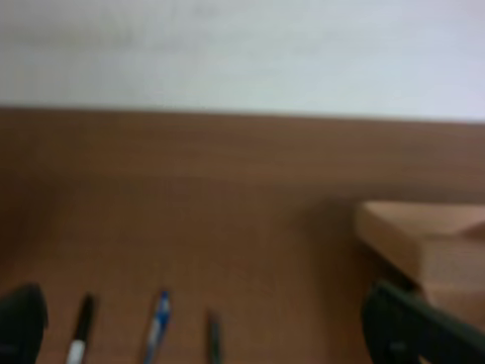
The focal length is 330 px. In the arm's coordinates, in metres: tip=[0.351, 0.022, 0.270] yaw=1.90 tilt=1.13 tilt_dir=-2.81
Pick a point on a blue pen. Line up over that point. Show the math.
Blue pen: at (162, 314)
Where the gripper would land: below the image
Offset right in the image ~ -0.052 m
Offset up in the image ~ 0.079 m
Image right, in the arm's axes = (cos(yaw), sin(yaw)) = (cos(1.90), sin(1.90)) = (-0.323, 0.946)
Image up, in the arm's axes = (-sin(yaw), cos(yaw)) = (-0.946, -0.323)
Move = offset right * image right + offset up * image up = -0.052 * (-0.323, 0.946) + 0.079 * (-0.946, -0.323) = (-0.058, -0.075) m
Target = tip + move = (0.351, 0.022) + (-0.058, -0.075) = (0.293, -0.053) m
Distance to move = sqrt((-0.058)**2 + (-0.075)**2) = 0.095 m
Lined up to begin with (within 0.02 m)? 0.095 >= 0.02, so no
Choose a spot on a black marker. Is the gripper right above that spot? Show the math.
Black marker: at (85, 311)
Where the gripper would land: below the image
Offset right in the image ~ -0.138 m
Offset up in the image ~ 0.081 m
Image right, in the arm's axes = (cos(yaw), sin(yaw)) = (cos(1.90), sin(1.90)) = (-0.323, 0.946)
Image up, in the arm's axes = (-sin(yaw), cos(yaw)) = (-0.946, -0.323)
Move = offset right * image right + offset up * image up = -0.138 * (-0.323, 0.946) + 0.081 * (-0.946, -0.323) = (-0.032, -0.157) m
Target = tip + move = (0.351, 0.022) + (-0.032, -0.157) = (0.319, -0.135) m
Distance to move = sqrt((-0.032)**2 + (-0.157)**2) = 0.160 m
Lined up (within 0.02 m)? 0.160 >= 0.02, so no
